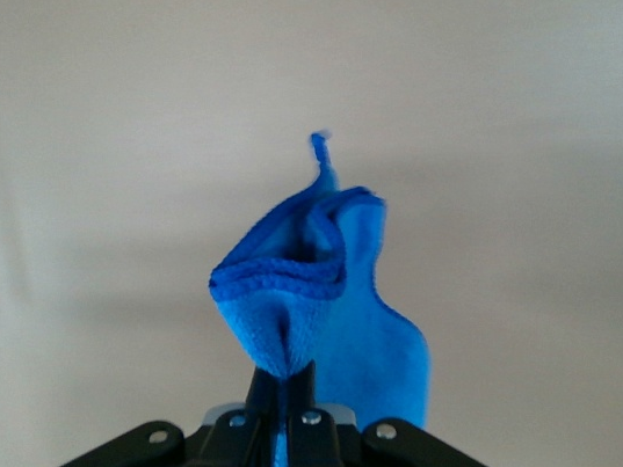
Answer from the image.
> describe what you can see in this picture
a black gripper with silver screws is pinching a bright blue, fuzzy cloth with darker blue edging. the cloth is bunched up and folded over near the jaws. behind it is just a plain, pale greyish surface with soft shadows.
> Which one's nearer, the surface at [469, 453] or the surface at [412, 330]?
The surface at [412, 330].
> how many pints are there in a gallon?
there are 8 pints in a gallon.
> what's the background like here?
plain pale grey surface
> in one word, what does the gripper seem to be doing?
grasping
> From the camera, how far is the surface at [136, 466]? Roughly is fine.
0.10 m.
